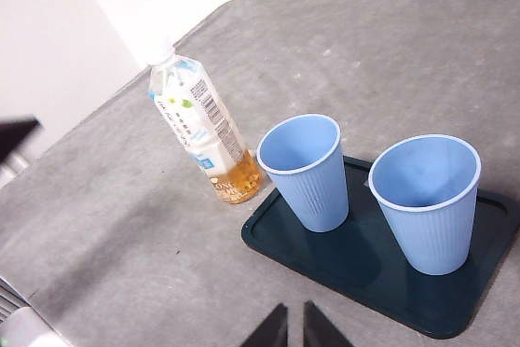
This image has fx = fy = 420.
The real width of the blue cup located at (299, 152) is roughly 7.1 centimetres.
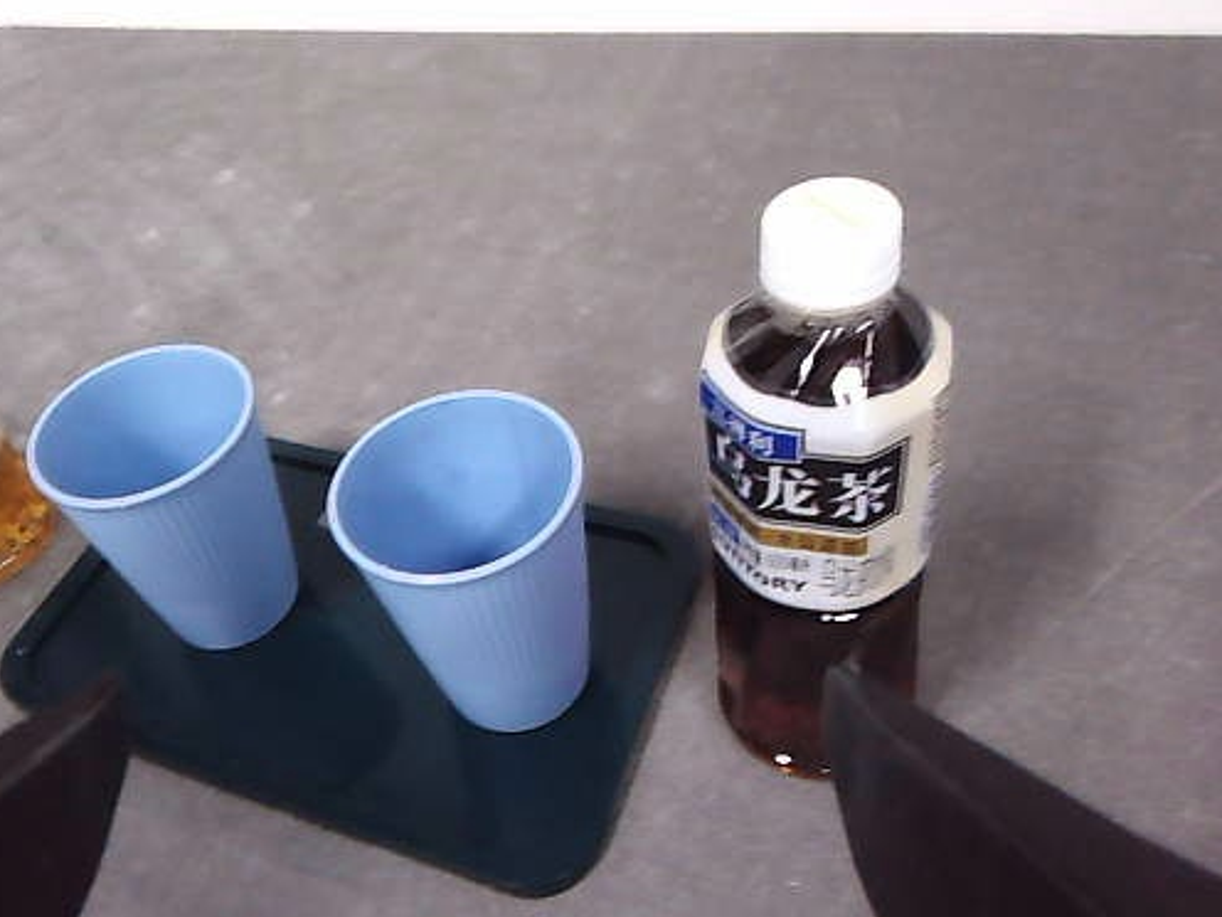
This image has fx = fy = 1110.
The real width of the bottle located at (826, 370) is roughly 5.6 centimetres.
